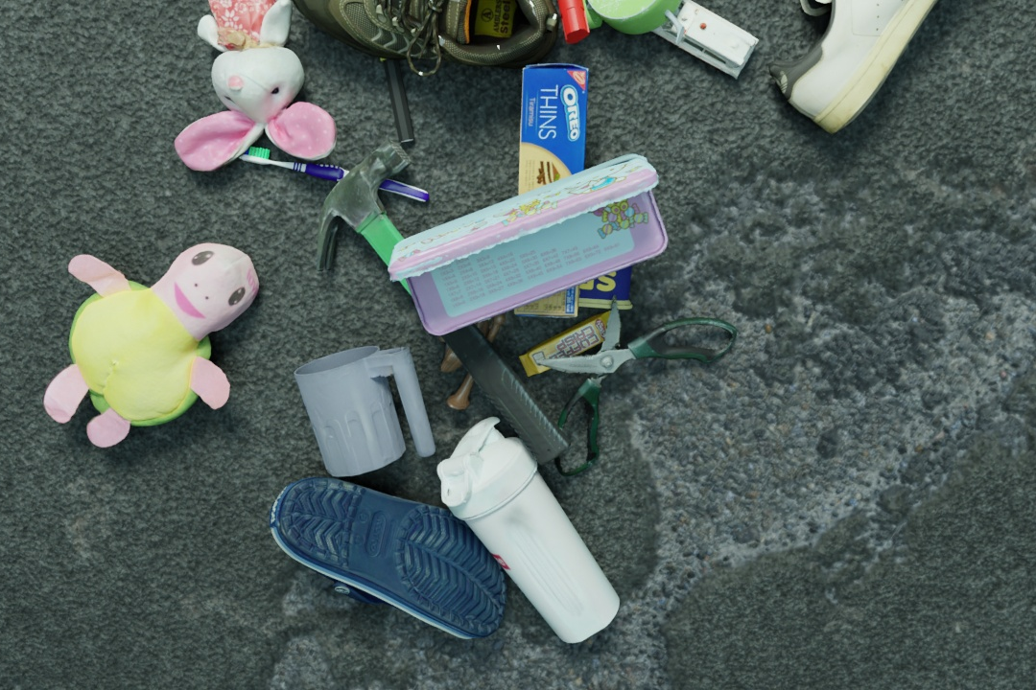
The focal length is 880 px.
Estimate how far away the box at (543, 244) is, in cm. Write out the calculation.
Edges: (390, 278), (658, 178)
Actual span parallel to the image plane ≈ 22.2 cm
Span in the image = √((658 - 390)² + (278 - 178)²) = 286 px
Depth = focal length × actual span / span in the image = 880 × 22.2 / 286 = 68.3 cm
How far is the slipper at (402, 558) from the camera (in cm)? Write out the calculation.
Edges: (275, 500), (506, 603)
Actual span parallel to the image plane ≈ 24.7 cm
Span in the image = √((506 - 275)² + (603 - 500)²) = 253 px
Depth = focal length × actual span / span in the image = 880 × 24.7 / 253 = 85.9 cm
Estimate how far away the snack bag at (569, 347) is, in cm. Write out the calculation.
Edges: (522, 365), (606, 324)
Actual span parallel to the image plane ≈ 9.0 cm
Span in the image = √((606 - 522)² + (365 - 324)²) = 93 px
Depth = focal length × actual span / span in the image = 880 × 9.0 / 93 = 85.2 cm
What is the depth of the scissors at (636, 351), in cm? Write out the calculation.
Edges: (556, 467), (731, 323)
Actual span parallel to the image plane ≈ 21.5 cm
Span in the image = √((731 - 556)² + (467 - 323)²) = 227 px
Depth = focal length × actual span / span in the image = 880 × 21.5 / 227 = 83.3 cm
